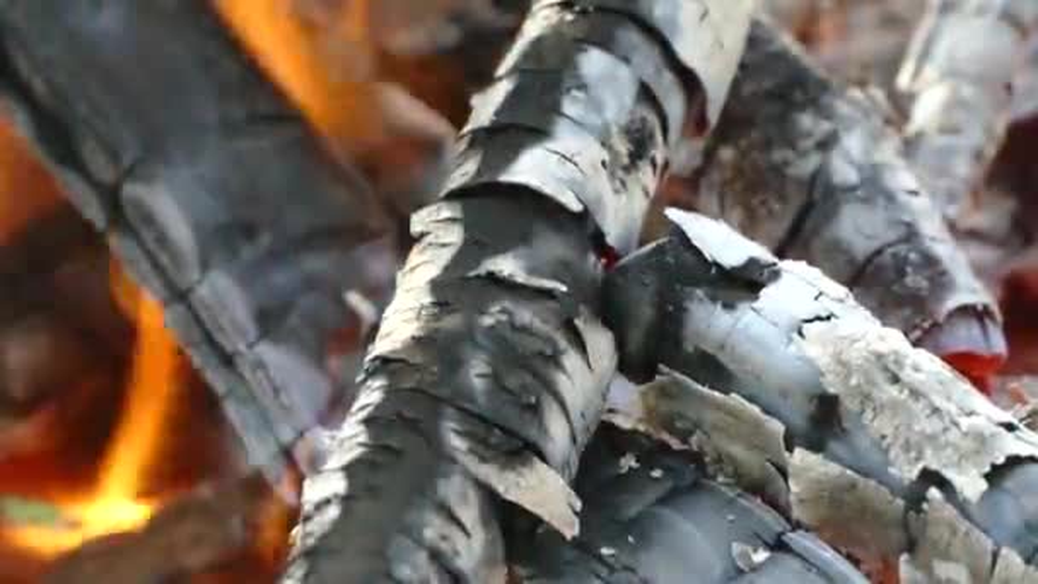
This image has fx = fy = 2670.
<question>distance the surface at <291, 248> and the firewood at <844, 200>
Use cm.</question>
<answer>~21.5 centimetres</answer>
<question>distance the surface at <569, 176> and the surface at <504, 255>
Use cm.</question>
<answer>~4.2 centimetres</answer>
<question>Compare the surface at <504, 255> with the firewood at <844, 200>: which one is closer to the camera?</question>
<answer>the surface at <504, 255></answer>
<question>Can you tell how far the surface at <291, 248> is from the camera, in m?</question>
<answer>~1.024 metres</answer>
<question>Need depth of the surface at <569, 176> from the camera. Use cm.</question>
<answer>~84.5 centimetres</answer>
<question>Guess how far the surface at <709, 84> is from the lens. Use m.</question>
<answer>~0.930 metres</answer>
